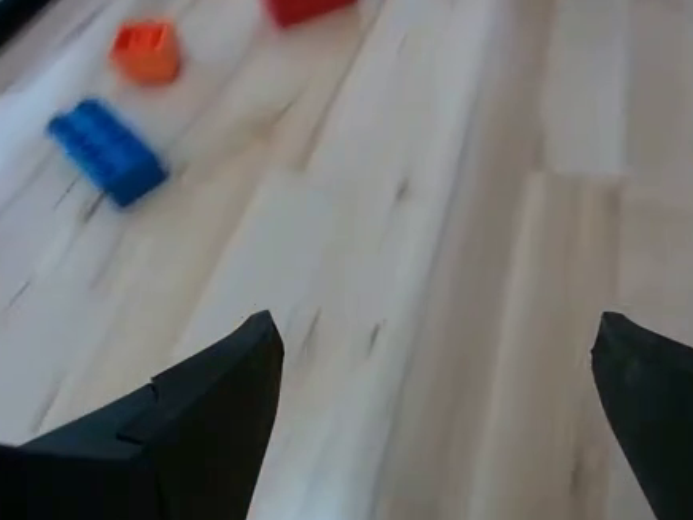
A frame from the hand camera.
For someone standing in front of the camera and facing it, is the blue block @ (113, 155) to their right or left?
Right.
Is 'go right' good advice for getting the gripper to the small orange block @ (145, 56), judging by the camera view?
No.
